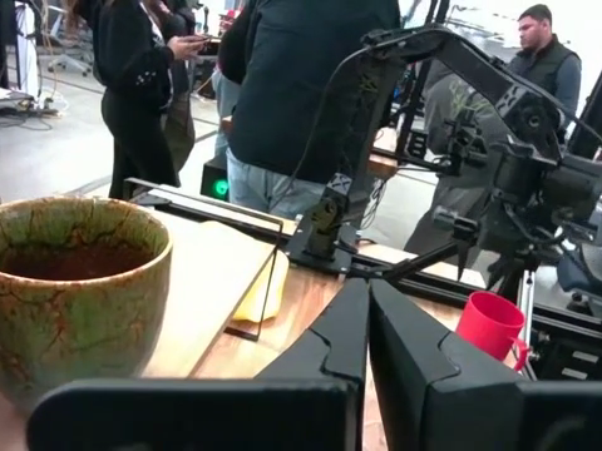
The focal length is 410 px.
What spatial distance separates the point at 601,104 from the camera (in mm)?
575

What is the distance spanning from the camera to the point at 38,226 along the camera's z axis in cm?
25.6

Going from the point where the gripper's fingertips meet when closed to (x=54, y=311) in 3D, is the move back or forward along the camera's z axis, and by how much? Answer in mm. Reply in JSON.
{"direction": "forward", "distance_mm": 83}

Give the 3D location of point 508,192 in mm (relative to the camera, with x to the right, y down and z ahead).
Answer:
(285, -46, 532)

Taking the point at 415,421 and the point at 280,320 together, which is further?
the point at 280,320

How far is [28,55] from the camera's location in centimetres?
372.6

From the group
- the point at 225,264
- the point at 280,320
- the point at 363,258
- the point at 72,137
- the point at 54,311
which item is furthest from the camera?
the point at 72,137

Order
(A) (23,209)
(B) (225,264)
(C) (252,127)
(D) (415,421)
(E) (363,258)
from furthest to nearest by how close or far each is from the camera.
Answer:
(C) (252,127) > (E) (363,258) > (B) (225,264) > (A) (23,209) > (D) (415,421)

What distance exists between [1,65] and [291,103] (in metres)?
3.785

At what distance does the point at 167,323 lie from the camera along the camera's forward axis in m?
0.355

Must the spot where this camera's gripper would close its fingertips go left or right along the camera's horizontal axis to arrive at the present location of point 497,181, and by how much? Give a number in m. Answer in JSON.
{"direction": "right", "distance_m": 0.256}

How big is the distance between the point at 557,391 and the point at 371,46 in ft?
2.155

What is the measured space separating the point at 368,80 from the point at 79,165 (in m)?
2.988

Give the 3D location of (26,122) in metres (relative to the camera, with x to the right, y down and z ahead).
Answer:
(-2.337, -0.886, 3.674)

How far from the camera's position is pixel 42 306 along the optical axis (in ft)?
0.620

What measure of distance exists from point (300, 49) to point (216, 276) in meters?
0.818

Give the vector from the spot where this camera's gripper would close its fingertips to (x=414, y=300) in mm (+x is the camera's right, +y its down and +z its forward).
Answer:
(201, 125, 660)

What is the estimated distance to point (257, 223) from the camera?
874 millimetres

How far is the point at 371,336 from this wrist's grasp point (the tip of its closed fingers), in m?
0.021

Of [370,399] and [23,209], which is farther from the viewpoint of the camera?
[370,399]

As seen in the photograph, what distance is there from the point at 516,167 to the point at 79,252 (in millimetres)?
504

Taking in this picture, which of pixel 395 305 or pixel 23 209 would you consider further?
pixel 23 209

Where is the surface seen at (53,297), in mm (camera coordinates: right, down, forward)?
(-109, 32, 188)

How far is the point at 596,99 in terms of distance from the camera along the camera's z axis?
0.576 m

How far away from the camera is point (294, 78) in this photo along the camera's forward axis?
109.5 centimetres

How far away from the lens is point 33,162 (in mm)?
2977

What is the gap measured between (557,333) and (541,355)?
2.16 inches
